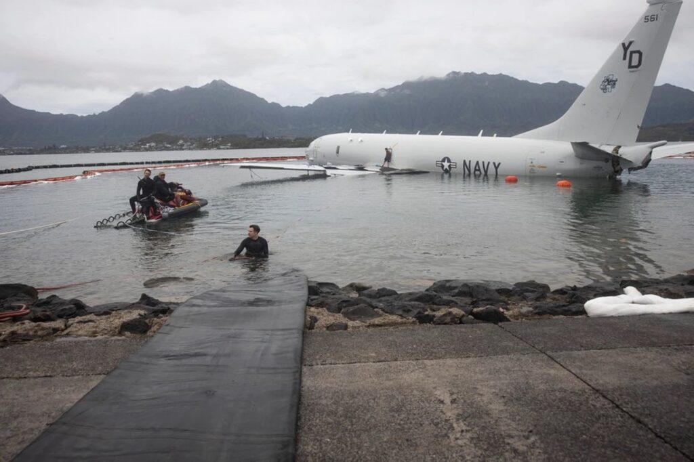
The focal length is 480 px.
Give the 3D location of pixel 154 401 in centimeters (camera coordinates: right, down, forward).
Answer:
(-181, 160, 454)

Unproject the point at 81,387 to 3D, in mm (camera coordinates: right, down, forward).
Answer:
(-2680, 1578, 4875)

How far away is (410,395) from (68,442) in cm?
288

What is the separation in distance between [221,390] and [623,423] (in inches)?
141

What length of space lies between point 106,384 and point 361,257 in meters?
10.8

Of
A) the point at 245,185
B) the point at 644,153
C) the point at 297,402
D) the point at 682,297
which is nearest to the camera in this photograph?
the point at 297,402

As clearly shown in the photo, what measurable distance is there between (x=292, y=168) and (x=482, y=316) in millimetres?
37040

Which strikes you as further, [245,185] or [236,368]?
[245,185]

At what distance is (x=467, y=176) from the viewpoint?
140ft

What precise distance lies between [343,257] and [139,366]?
33.7ft

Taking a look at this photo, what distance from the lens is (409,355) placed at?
18.0ft

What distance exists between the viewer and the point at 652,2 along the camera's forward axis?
29516 millimetres

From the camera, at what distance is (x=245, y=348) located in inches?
233

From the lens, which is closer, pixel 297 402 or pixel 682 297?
pixel 297 402

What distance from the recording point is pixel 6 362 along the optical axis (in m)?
5.58

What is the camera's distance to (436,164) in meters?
44.4

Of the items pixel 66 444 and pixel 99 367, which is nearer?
pixel 66 444

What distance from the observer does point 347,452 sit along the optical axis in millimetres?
3660

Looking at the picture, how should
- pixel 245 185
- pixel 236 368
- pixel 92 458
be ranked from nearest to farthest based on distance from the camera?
1. pixel 92 458
2. pixel 236 368
3. pixel 245 185

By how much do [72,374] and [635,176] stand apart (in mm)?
52490

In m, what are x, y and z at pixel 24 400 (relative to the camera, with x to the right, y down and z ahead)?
(-3.07, 1.62, 4.60)

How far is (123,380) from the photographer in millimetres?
4953

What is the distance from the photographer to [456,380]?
4.78 m
